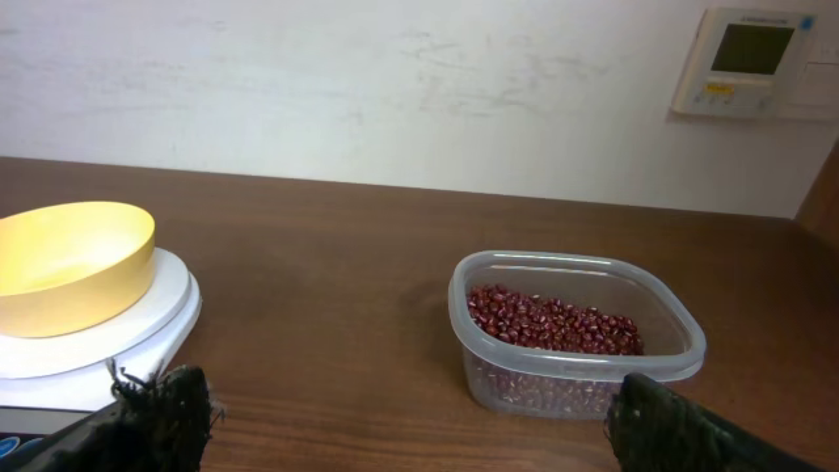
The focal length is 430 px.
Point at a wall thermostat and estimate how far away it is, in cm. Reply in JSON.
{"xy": [750, 60], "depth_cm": 52.7}
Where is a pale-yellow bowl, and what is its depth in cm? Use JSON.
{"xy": [70, 266], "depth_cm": 32.7}
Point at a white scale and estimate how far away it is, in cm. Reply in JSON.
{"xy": [172, 308], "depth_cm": 31.2}
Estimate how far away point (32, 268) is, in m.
0.31
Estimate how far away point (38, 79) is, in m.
0.57
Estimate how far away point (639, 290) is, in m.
0.33
